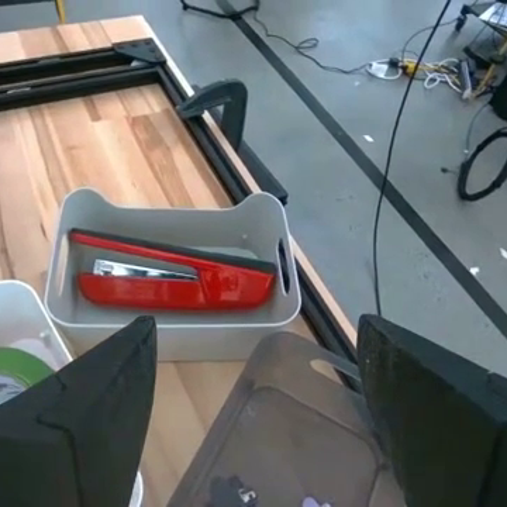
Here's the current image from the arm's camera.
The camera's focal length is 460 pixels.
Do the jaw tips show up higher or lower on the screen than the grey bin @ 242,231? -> lower
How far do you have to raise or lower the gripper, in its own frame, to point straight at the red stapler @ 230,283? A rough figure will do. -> 4 inches down
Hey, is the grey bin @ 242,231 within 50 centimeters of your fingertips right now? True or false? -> true
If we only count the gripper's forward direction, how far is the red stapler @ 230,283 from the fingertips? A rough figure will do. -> 11 inches
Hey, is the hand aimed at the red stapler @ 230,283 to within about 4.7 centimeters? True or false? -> false
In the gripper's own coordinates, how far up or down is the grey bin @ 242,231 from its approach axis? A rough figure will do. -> 3 inches down
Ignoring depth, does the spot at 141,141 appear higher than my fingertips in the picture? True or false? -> true
